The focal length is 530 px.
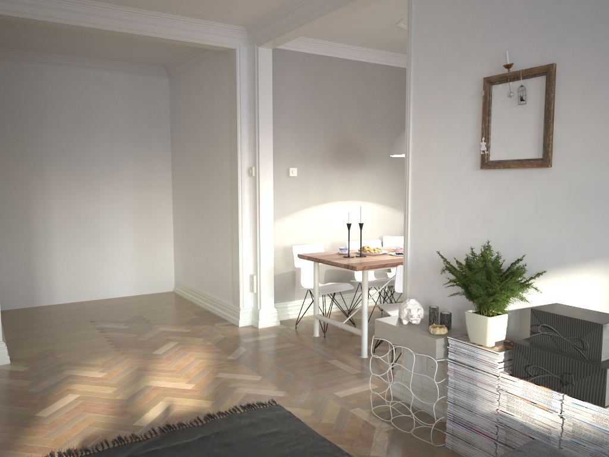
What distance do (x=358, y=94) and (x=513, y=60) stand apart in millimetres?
3166

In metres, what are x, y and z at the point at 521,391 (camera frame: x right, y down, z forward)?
(0.97, 0.69, 2.35)

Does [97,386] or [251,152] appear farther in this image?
[251,152]

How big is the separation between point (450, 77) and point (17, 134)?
15.8 ft

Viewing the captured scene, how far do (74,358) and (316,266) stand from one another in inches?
83.3

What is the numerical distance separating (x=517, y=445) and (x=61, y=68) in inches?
229

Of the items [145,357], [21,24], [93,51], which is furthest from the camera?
[93,51]

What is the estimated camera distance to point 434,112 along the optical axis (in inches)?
120

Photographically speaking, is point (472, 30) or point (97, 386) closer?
point (472, 30)

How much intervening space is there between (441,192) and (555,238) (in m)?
0.74

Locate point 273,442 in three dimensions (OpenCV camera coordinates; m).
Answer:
(-0.17, 1.09, 2.80)

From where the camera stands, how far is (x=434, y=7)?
300 centimetres

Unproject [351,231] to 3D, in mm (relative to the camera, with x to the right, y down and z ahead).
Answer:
(509, -62, 5750)

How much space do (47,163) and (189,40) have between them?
2.42 metres

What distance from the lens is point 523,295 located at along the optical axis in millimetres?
2497

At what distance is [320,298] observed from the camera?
220 inches

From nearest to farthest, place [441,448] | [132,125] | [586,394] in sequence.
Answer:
[586,394] < [441,448] < [132,125]

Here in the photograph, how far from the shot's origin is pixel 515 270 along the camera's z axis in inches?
98.2

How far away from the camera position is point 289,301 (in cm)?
540

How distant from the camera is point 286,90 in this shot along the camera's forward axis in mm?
5184

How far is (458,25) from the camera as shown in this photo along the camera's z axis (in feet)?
9.38

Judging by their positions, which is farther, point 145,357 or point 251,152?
point 251,152

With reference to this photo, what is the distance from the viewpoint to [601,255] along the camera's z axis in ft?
7.47
